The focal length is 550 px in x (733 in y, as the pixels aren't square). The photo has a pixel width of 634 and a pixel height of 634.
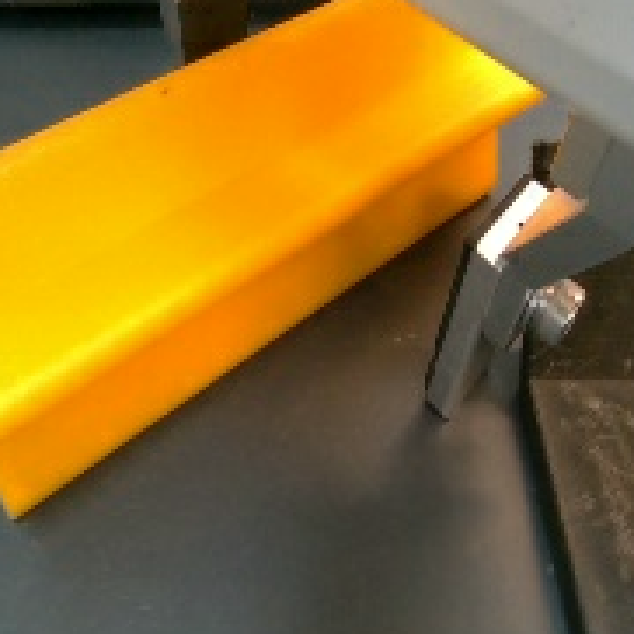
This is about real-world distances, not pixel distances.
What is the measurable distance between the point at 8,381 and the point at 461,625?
3.63 inches

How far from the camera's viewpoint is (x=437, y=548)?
11.2 cm

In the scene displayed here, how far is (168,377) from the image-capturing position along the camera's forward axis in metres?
0.12

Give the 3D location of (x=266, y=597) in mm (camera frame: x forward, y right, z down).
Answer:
(106, -10, 42)

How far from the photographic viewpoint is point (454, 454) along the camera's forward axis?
0.409 feet

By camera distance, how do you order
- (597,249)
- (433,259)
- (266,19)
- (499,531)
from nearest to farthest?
1. (597,249)
2. (499,531)
3. (433,259)
4. (266,19)

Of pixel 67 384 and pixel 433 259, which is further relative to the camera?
pixel 433 259

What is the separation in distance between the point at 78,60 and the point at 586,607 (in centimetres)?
22.3

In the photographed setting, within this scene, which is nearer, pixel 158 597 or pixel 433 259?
pixel 158 597

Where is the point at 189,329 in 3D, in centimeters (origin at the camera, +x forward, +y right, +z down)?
(11.7, -2.8, 0.2)

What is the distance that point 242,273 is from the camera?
0.12 m

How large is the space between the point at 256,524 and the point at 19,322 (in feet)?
0.19

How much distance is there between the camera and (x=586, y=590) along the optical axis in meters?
0.10

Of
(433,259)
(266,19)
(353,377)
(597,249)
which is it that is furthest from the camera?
(266,19)

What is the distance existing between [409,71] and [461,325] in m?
0.06

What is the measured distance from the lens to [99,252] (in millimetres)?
112

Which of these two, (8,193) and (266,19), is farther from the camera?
(266,19)

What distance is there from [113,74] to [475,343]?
16.8 centimetres

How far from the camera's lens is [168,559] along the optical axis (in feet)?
0.36

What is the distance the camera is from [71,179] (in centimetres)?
12.0

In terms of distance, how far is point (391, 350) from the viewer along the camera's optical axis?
5.54 inches

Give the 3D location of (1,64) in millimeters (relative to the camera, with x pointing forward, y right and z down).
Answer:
(217, -128, -77)
